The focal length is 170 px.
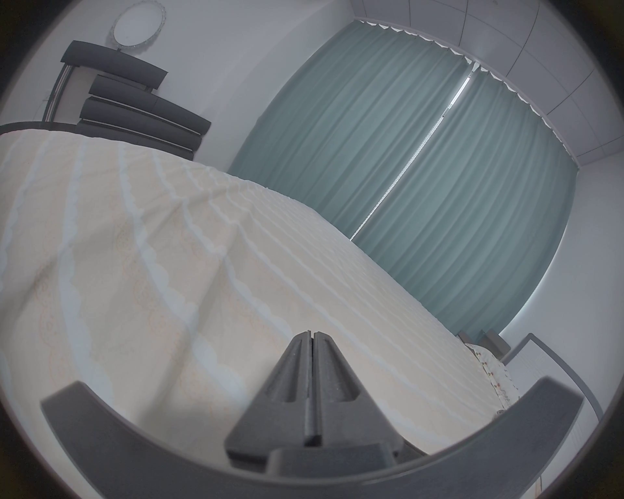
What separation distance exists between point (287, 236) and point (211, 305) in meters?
0.268

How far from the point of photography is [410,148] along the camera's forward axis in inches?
46.28

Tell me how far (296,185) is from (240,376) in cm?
172.8

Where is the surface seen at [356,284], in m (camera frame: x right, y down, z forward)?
(0.116, 0.088, 0.417)

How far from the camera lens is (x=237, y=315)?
5.33 inches

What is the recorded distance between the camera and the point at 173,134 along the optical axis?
105.0 centimetres

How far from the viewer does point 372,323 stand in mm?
287

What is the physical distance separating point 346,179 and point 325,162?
276mm

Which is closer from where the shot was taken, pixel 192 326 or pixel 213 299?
pixel 192 326

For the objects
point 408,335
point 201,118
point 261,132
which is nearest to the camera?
point 408,335

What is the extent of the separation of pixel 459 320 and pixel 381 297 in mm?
1412

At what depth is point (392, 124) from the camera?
1.207 metres

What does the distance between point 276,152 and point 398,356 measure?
6.713ft

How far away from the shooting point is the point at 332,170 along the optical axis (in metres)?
1.482

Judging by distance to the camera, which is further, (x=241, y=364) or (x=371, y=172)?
(x=371, y=172)

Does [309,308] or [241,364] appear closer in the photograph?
[241,364]

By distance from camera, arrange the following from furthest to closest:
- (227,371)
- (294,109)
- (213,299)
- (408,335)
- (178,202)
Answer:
(294,109), (408,335), (178,202), (213,299), (227,371)

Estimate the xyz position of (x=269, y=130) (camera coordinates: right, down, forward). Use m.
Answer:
(-0.496, -1.437, 1.736)

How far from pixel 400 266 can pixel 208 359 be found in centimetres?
145.2

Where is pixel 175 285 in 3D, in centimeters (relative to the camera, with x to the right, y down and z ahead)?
(-11.1, 2.9, 11.4)

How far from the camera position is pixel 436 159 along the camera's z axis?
1.092 metres

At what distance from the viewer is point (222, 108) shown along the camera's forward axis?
1290 millimetres

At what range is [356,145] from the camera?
1.367 meters
